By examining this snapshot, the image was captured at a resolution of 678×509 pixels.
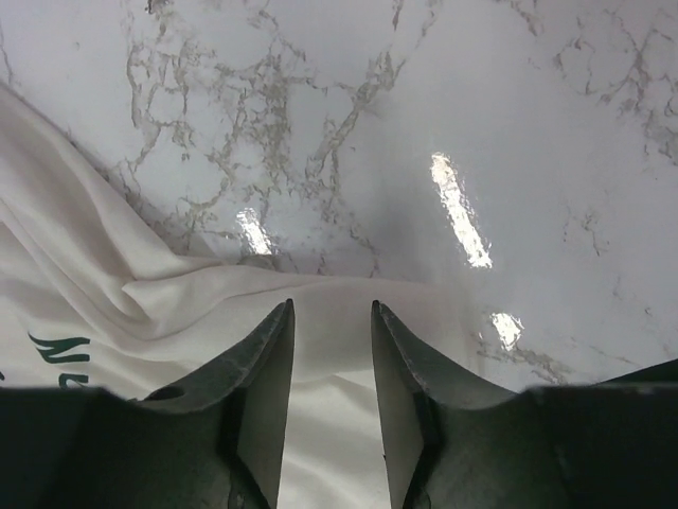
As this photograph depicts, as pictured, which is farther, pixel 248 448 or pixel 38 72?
pixel 38 72

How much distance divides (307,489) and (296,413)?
42 millimetres

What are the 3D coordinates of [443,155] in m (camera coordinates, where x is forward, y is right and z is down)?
(0.170, 0.044, -0.041)

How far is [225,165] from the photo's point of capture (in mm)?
182

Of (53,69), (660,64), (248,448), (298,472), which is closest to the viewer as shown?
(248,448)

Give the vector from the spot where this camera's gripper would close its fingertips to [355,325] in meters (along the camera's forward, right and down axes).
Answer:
(0.016, 0.009, 0.007)

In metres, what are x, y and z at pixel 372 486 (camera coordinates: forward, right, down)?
(0.199, 0.017, 0.111)

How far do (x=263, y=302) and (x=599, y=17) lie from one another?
16.5 cm

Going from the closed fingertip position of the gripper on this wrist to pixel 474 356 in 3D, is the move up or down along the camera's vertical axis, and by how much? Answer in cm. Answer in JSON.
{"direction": "down", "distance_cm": 2.5}

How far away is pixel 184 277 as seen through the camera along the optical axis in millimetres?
177

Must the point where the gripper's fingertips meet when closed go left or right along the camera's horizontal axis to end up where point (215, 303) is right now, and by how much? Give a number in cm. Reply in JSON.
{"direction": "left", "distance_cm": 4.9}

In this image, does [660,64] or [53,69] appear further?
[53,69]

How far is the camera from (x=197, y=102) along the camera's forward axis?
17.7 centimetres

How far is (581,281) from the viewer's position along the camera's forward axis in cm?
17.4

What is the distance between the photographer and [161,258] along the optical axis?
0.592 ft

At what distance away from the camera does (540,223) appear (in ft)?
0.561

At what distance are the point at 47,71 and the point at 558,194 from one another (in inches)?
8.92

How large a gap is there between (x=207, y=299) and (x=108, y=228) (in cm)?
5.6

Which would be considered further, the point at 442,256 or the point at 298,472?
the point at 298,472

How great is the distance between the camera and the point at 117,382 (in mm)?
204

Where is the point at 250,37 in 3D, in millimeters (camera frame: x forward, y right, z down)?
(168, -35, -89)

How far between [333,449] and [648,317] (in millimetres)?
153

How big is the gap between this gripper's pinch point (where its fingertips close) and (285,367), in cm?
3.8

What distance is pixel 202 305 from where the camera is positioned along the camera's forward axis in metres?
0.176

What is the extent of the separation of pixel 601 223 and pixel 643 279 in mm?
31

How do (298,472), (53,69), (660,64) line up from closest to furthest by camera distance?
1. (660,64)
2. (53,69)
3. (298,472)

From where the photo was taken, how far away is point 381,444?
0.196 m
